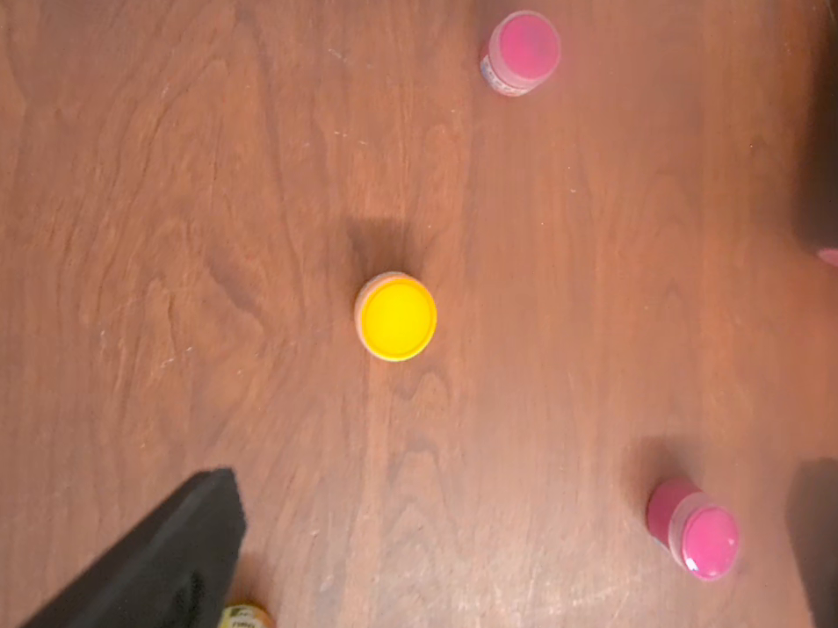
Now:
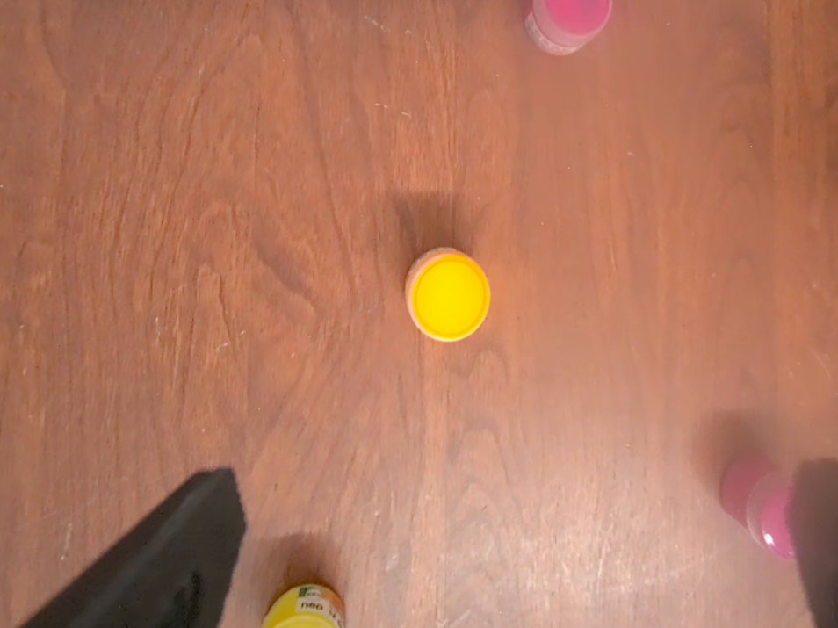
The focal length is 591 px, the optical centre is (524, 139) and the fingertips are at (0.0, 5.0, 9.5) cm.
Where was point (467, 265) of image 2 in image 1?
[416, 289]
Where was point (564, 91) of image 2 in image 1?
[514, 130]
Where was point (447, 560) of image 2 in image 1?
[381, 581]
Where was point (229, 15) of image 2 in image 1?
[197, 39]
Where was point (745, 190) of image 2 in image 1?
[677, 229]
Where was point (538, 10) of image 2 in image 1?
[493, 54]
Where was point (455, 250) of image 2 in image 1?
[404, 275]
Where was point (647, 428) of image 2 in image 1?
[580, 451]
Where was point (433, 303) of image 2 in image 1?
[381, 324]
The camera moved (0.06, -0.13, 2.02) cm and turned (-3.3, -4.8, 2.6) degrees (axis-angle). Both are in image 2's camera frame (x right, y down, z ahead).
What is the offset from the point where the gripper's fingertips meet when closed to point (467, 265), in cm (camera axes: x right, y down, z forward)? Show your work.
Match in image 1: (416, 289)
Lens distortion: small, but non-square pixels can throw off triangulation
Estimated depth ≈ 24.4 cm
Right of the camera ≈ -2.4 cm
Down from the camera ≈ 4.8 cm
Offset = (right, down, depth) − fingertips = (-2.4, 4.8, 24.4) − (0.0, 5.0, 9.5) = (-2.4, -0.2, 14.9) cm
Between the fingers? no
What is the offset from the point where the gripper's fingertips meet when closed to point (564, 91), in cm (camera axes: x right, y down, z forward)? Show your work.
Match in image 1: (514, 130)
Lens distortion: small
Without the rotation = (514, 130) rotated by (3.3, 4.8, -2.6) degrees = (562, 95)
Parallax in y = 95 − 91 = 4 px, too small to triangulate
Estimated depth ≈ 29.1 cm
Right of the camera ≈ 2.0 cm
Down from the camera ≈ -2.2 cm
Offset = (right, down, depth) − fingertips = (2.0, -2.2, 29.1) − (0.0, 5.0, 9.5) = (2.0, -7.2, 19.6) cm
Between the fingers? no
